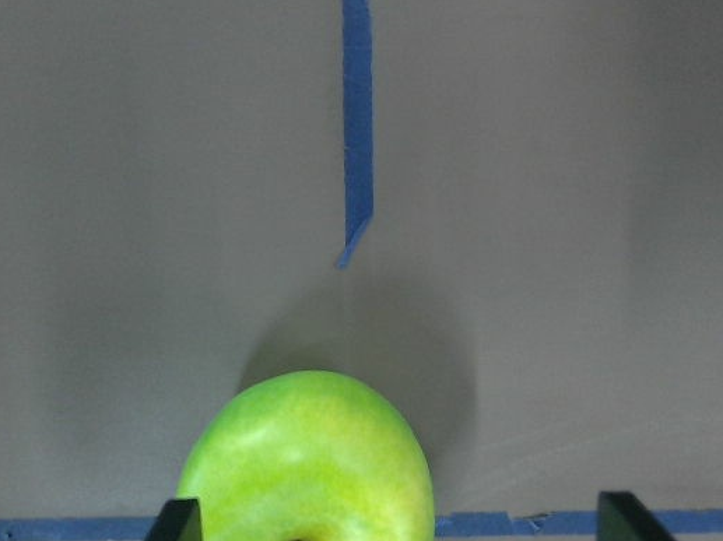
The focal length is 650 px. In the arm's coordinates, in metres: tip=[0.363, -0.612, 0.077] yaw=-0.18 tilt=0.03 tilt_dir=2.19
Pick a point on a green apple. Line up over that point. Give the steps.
Green apple: at (308, 477)
Where the gripper would land: (391, 481)
Error right in the image ≈ -0.023 m
Error up in the image ≈ 0.002 m
Image right, in the arm's axes = (cos(yaw), sin(yaw)) = (cos(-0.18), sin(-0.18)) = (0.984, -0.179)
Image up, in the arm's axes = (-sin(yaw), cos(yaw)) = (0.179, 0.984)
Move = error right * image right + error up * image up = -0.023 * (0.984, -0.179) + 0.002 * (0.179, 0.984) = (-0.022, 0.006) m
Goal = tip + move = (0.363, -0.612) + (-0.022, 0.006) = (0.341, -0.606) m
Length of the move = sqrt((-0.022)^2 + 0.006^2) = 0.023 m
Lined up to begin with (within 0.02 m)? 0.023 >= 0.02, so no
